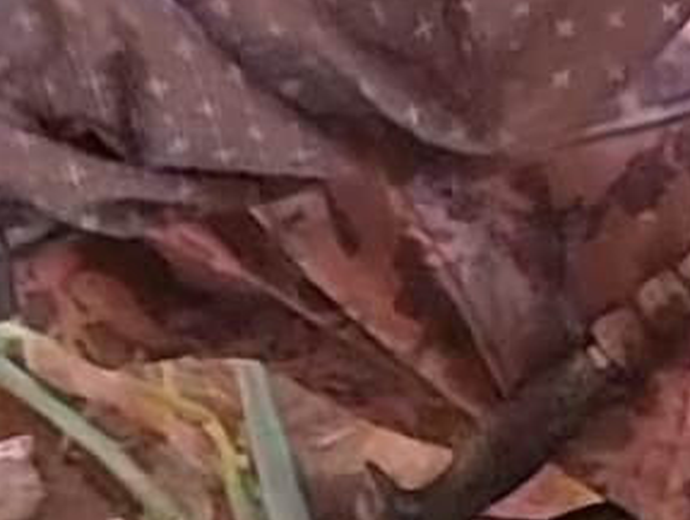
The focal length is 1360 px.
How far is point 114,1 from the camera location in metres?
0.317

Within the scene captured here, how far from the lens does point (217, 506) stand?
2.693 feet

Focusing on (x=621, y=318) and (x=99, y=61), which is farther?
(x=621, y=318)

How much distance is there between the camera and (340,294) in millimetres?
483

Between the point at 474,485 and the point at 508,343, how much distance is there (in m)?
0.054

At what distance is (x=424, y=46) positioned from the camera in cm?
35.2

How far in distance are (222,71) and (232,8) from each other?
0.049 ft

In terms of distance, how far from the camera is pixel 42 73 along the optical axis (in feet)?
1.096

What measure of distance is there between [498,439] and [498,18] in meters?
0.193

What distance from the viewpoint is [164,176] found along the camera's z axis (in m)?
0.350

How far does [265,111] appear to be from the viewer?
0.341 meters

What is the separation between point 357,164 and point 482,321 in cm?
13.8

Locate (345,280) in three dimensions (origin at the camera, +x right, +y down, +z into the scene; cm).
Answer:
(0.0, 0.7, 48.0)

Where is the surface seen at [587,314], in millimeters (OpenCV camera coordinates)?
(88, 20, 487)

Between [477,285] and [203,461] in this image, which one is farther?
[203,461]

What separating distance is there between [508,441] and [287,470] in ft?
0.940

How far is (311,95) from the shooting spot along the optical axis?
36.2cm

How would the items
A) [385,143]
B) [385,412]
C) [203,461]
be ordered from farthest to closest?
1. [203,461]
2. [385,412]
3. [385,143]

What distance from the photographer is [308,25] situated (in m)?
0.331

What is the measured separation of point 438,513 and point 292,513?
0.262 metres

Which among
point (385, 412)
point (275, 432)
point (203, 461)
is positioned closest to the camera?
point (385, 412)

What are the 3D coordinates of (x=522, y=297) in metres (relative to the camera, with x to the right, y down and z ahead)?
(0.064, 0.013, 0.485)

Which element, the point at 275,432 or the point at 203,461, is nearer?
the point at 275,432
